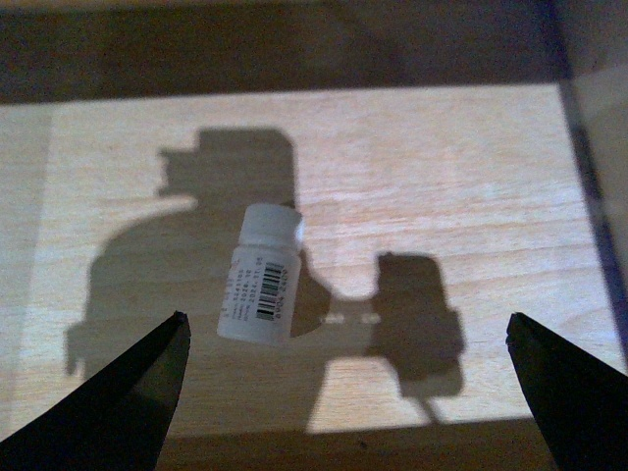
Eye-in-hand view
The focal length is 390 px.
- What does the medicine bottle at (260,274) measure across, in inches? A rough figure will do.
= 1
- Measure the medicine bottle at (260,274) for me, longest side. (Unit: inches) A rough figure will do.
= 2
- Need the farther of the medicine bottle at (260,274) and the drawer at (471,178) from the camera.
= drawer
